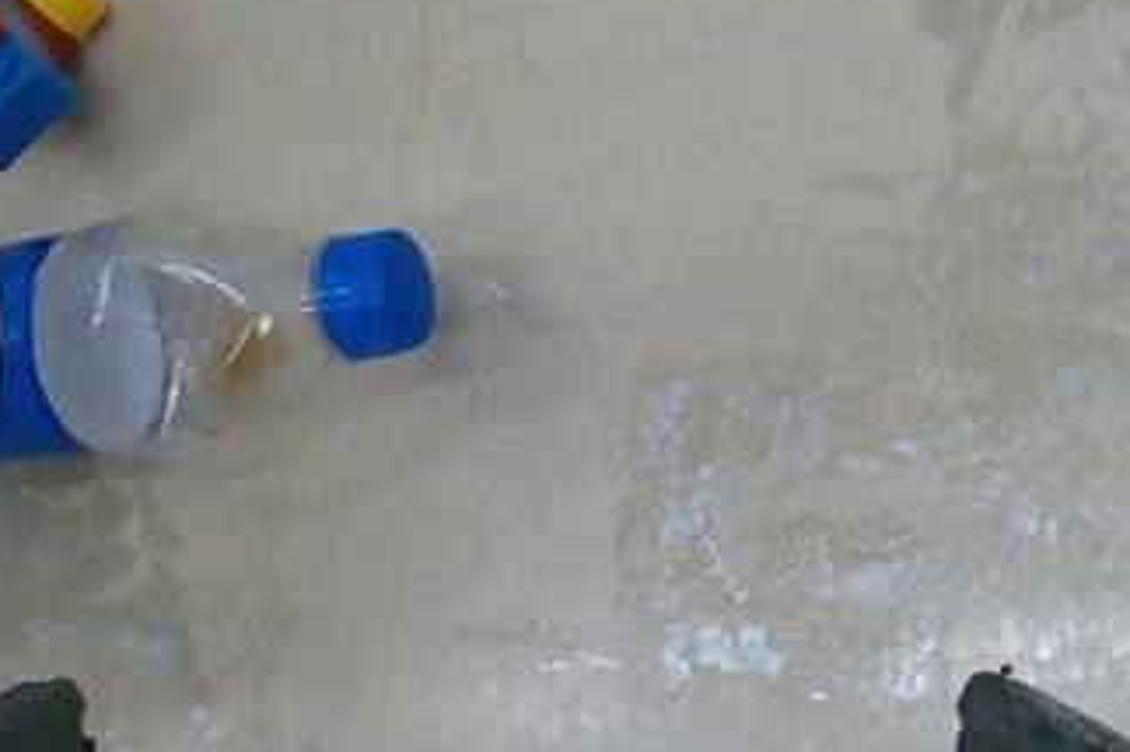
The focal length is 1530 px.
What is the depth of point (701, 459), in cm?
36.5
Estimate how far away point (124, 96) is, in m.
0.449
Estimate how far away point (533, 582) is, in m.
0.378
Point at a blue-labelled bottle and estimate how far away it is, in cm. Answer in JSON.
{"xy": [99, 341], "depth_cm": 37.5}
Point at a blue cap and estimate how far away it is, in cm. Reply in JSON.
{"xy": [369, 271], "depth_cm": 35.5}
